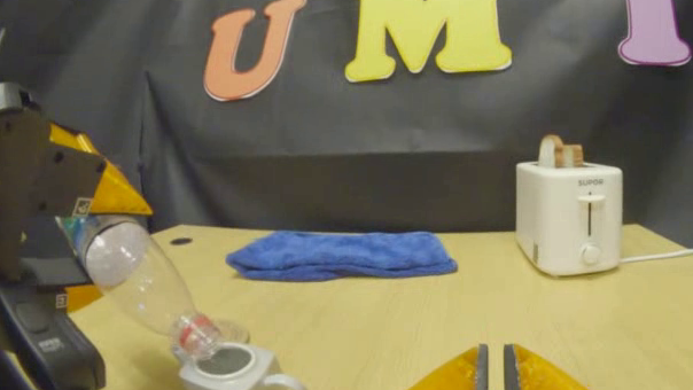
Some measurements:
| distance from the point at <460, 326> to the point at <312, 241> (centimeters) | 35 |
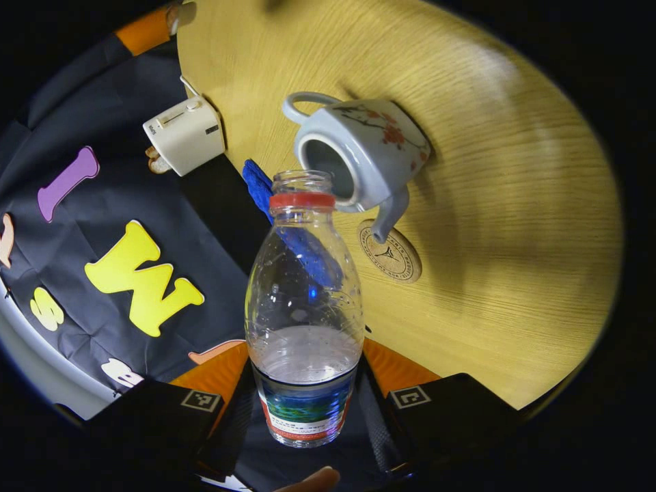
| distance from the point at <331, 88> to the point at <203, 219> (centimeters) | 54 |
